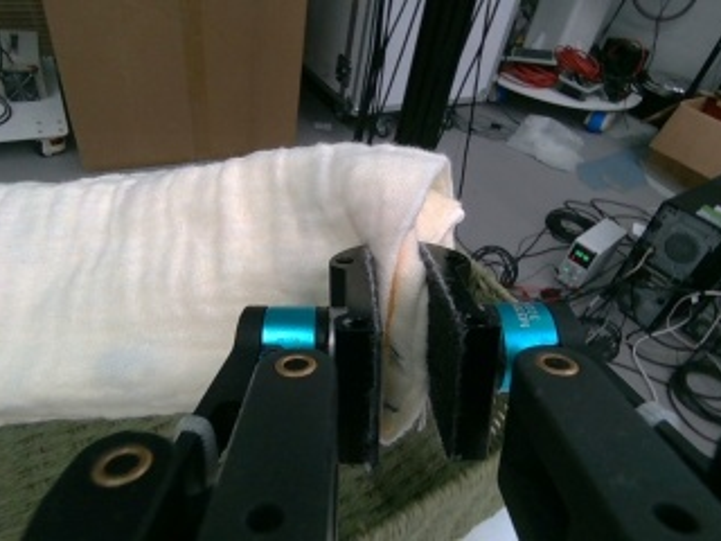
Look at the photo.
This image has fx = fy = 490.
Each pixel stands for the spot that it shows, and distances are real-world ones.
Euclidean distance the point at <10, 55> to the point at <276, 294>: 2.13 m.
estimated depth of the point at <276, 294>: 0.14 m.
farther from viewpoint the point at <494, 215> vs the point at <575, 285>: The point at <494, 215>.
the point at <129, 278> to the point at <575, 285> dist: 1.51 m.
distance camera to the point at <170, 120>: 1.61 m.
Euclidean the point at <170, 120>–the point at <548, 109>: 1.88 m.
